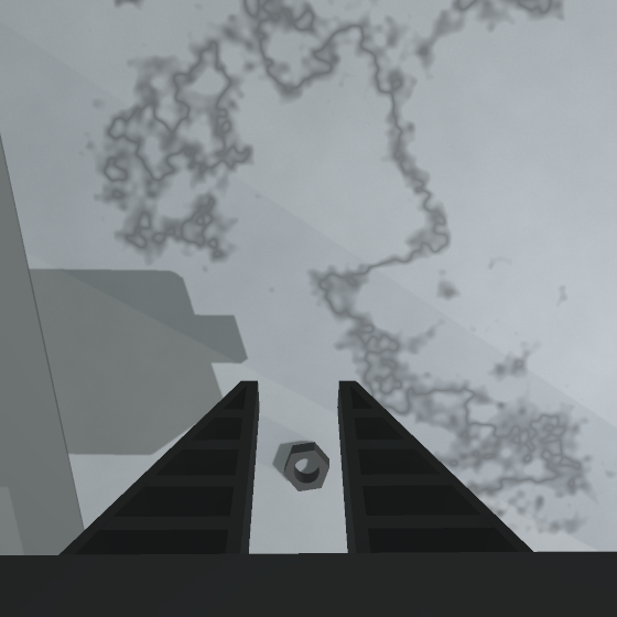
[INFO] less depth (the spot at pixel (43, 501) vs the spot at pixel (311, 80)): the spot at pixel (311, 80)
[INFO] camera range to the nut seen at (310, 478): 0.25 meters
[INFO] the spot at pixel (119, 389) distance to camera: 0.26 meters
